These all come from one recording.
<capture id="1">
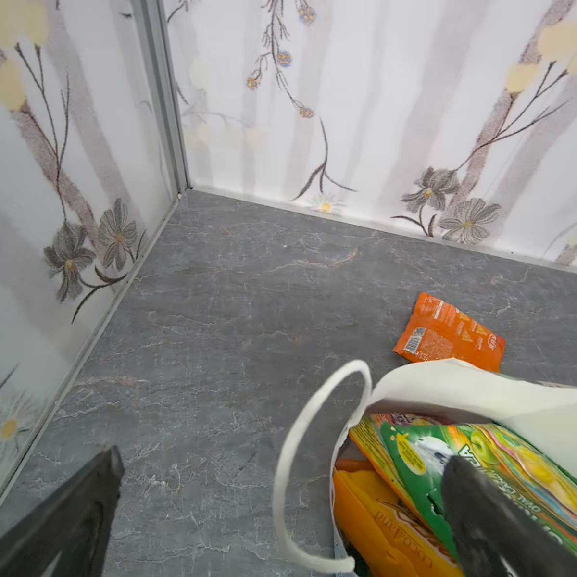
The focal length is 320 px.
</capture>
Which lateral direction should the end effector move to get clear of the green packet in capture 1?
left
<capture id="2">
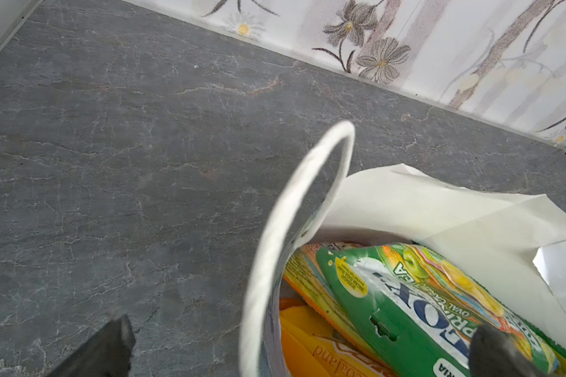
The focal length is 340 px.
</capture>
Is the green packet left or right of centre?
right
